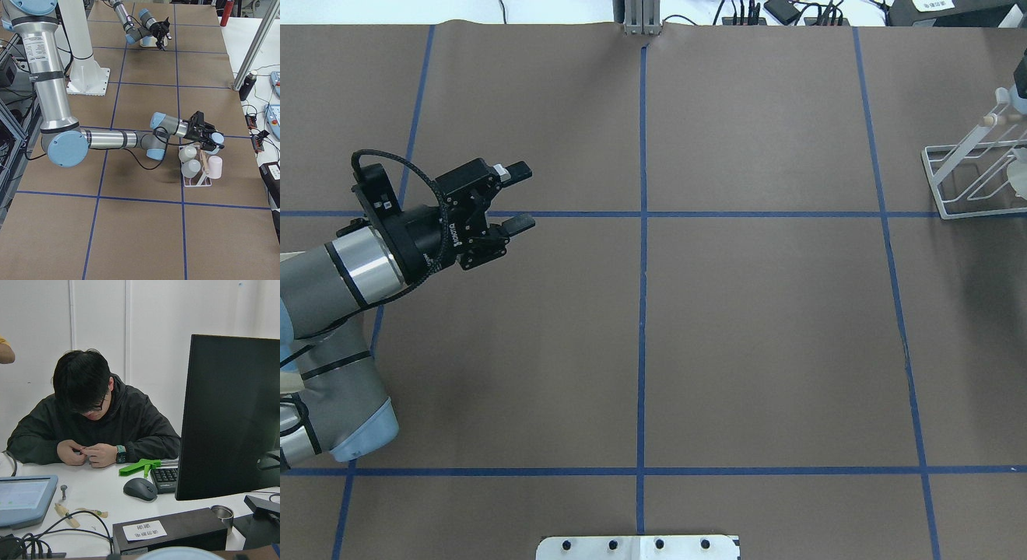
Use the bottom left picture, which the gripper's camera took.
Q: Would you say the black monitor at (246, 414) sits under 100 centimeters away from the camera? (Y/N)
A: Y.
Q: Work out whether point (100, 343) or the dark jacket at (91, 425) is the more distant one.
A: Point (100, 343) sits farther back.
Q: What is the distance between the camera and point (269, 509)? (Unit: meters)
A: That's 0.622 meters.
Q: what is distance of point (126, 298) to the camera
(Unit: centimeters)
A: 210.1 centimeters from the camera.
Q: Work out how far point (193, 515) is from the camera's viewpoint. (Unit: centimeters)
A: Roughly 59.4 centimeters from the viewpoint.
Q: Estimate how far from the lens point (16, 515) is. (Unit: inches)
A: Approximately 25.8 inches.
